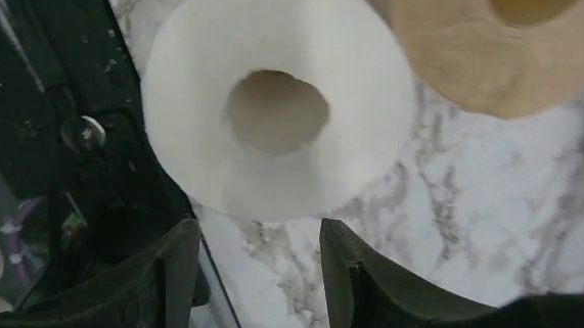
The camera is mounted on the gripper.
The tan roll located at 481,10 is, relative to the gripper in this image, on the right.
In the frame, the tan roll located at 481,10 relative to the white roll located at 274,112 is on the right.
In image terms, the vertical direction the tan roll located at 481,10 must move to reach the white roll located at 274,112 is down.
